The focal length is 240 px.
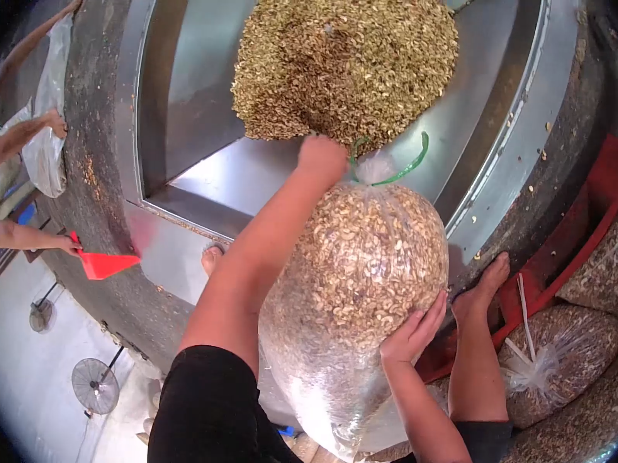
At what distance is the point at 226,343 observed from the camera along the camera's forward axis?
21.4 cm

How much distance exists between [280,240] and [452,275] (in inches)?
19.33

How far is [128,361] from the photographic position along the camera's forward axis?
1.825 m

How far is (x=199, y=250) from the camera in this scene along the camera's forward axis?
69.4 cm

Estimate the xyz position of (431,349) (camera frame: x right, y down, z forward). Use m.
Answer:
(0.432, 0.424, 0.691)

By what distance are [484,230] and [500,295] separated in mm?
257

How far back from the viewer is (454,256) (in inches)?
20.13

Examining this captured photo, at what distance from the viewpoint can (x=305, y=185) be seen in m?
0.362

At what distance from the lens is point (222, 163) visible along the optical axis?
802mm

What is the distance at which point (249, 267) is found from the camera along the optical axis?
0.925ft

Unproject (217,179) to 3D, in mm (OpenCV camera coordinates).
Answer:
(-324, -183, 783)

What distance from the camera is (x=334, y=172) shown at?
40.8cm

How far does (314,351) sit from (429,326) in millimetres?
213

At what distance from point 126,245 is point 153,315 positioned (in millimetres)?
569

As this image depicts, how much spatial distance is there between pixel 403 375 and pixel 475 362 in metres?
0.189

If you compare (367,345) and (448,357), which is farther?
(448,357)

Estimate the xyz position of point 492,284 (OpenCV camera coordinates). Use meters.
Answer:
(0.479, 0.139, 0.475)

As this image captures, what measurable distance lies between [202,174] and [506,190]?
915 mm

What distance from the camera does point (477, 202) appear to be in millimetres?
425
